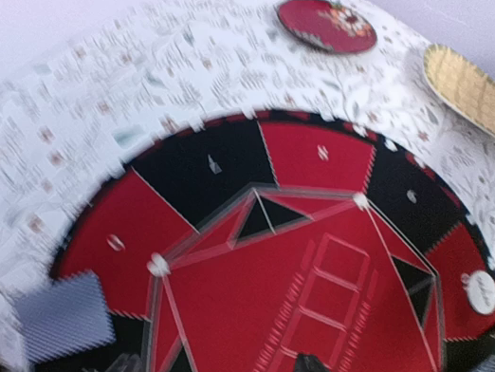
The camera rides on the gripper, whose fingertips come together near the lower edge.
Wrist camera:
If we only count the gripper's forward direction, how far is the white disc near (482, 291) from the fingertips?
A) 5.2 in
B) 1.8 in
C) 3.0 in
A
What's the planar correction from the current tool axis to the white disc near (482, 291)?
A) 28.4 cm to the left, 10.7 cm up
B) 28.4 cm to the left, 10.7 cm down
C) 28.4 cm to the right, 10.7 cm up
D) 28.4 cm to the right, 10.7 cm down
D
